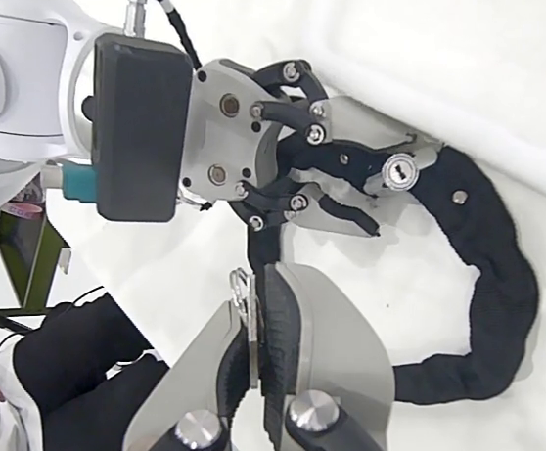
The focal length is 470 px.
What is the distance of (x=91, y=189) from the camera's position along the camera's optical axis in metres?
0.19

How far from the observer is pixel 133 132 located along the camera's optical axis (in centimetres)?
18.1

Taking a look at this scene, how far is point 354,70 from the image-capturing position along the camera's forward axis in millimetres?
272

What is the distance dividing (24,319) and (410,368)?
1.15 metres

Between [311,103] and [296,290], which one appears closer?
[296,290]

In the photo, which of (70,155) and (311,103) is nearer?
(311,103)

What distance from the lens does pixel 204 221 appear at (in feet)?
1.43

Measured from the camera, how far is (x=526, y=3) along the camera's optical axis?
21.4 centimetres

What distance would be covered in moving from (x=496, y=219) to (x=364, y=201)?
80 mm

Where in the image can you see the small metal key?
(247,289)

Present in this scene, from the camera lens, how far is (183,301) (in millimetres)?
455

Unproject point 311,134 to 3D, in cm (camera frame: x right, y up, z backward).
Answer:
(1.9, 4.7, -25.6)

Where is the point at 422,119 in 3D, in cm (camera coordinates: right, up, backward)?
(7.4, 5.3, -24.3)

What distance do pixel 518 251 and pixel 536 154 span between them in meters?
0.05

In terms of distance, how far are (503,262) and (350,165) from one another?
0.10 m

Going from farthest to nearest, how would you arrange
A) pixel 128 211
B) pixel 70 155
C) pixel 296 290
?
1. pixel 70 155
2. pixel 128 211
3. pixel 296 290

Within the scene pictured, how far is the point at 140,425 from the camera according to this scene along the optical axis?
3.47 inches

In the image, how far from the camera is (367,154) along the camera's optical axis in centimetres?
25.8
